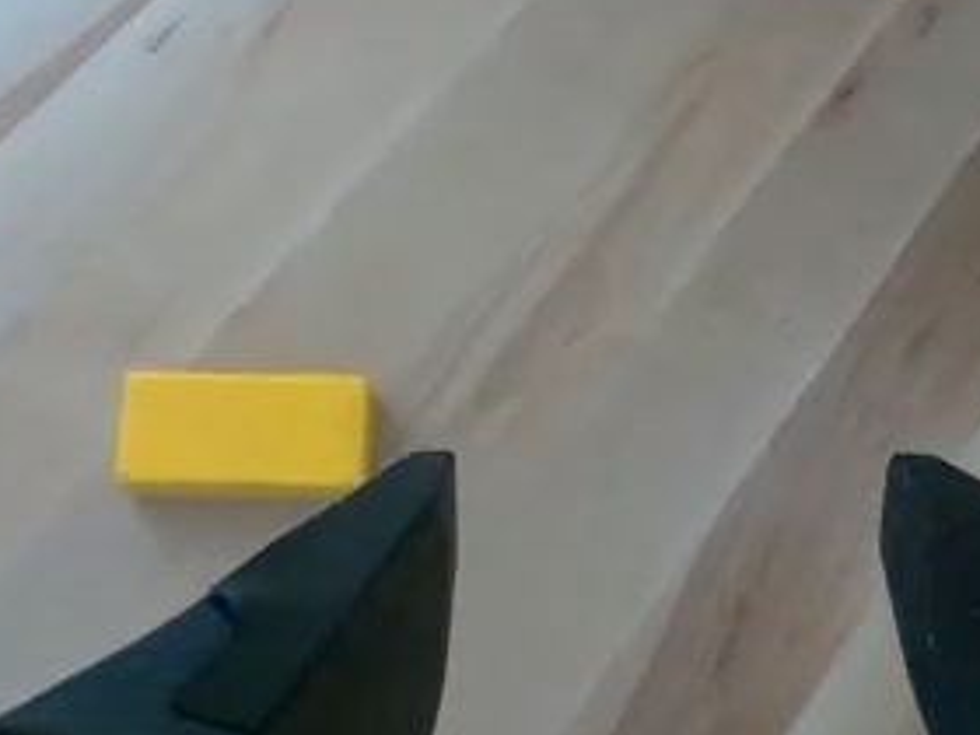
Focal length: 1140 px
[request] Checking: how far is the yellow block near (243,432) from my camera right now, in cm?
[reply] Somewhere near 28.2 centimeters.
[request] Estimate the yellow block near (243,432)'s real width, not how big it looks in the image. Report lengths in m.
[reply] Just about 0.032 meters.
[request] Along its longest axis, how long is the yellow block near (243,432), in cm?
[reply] Best guess, 6.5 centimeters.
